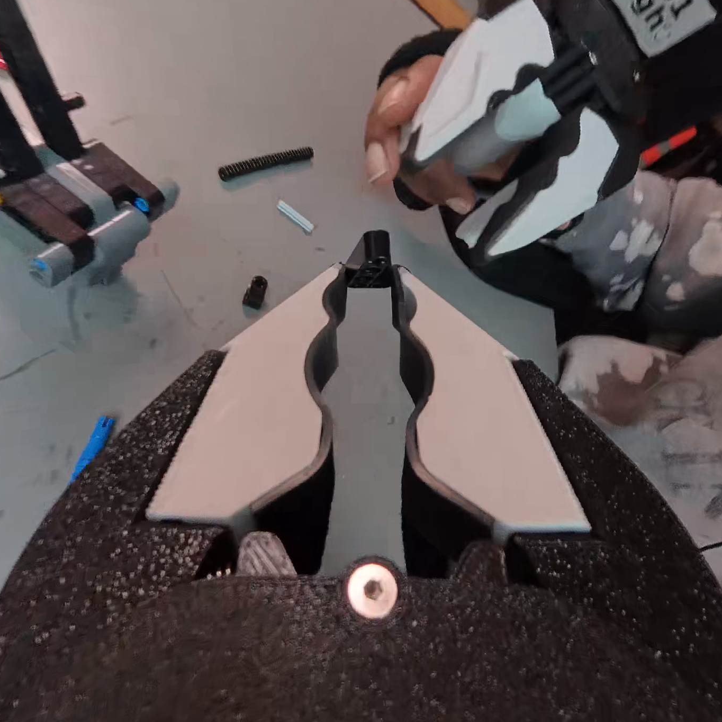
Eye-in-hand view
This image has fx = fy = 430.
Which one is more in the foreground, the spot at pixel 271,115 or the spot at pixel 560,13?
spot at pixel 560,13
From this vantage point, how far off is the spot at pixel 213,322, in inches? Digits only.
7.3
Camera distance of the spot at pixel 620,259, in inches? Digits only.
13.2
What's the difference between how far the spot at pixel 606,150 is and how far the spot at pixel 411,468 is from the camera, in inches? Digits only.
3.3
